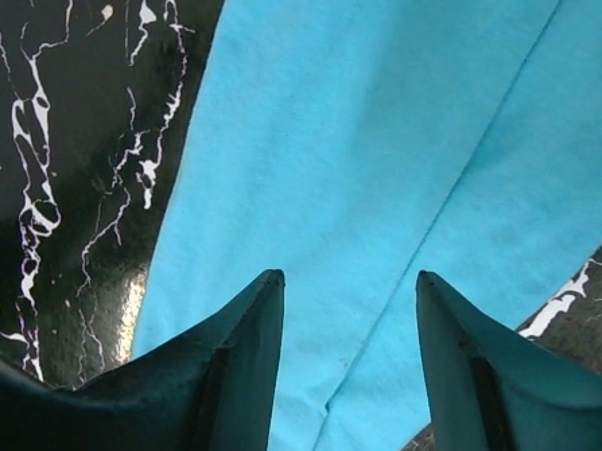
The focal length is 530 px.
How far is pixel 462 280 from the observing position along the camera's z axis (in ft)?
0.667

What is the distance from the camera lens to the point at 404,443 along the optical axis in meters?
0.249

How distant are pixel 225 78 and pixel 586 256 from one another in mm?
155

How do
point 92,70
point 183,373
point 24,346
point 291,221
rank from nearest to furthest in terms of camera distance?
point 183,373 → point 291,221 → point 92,70 → point 24,346

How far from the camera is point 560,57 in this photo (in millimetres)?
160

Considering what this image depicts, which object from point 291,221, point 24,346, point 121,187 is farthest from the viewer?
point 24,346

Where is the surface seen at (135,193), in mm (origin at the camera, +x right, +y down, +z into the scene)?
(-81, -16, 269)

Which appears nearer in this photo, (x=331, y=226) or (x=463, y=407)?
(x=463, y=407)

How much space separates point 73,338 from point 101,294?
0.049 metres

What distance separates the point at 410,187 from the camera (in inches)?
7.76

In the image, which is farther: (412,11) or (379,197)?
(379,197)

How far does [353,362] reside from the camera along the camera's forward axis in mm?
242

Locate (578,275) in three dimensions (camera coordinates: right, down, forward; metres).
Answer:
(0.104, 0.019, 0.189)

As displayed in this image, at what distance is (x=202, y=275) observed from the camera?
0.856 ft

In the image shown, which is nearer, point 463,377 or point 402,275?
point 463,377

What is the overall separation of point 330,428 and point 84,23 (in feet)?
0.732

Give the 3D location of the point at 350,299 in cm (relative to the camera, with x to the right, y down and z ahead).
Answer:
(2.2, 3.2, 22.9)

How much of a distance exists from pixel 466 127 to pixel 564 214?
0.154 feet

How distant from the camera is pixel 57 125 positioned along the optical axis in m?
0.273

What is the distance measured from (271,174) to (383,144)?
5.1 cm

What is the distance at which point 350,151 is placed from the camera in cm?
20.2

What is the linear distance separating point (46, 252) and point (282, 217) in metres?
0.164

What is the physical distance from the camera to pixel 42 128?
27.8cm
